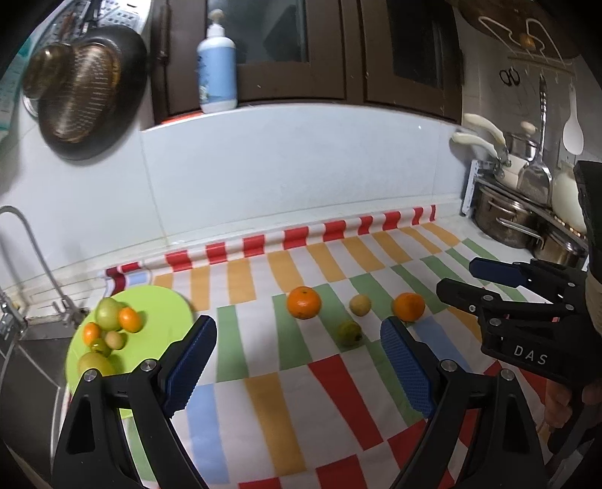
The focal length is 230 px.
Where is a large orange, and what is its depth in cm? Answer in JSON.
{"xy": [304, 302], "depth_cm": 26.9}
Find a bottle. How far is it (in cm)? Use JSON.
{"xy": [218, 87], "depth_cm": 26.4}
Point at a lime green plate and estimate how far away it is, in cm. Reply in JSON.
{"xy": [164, 309], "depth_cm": 27.9}
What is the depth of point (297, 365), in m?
0.227
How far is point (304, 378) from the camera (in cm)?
21.4
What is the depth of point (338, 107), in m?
0.327
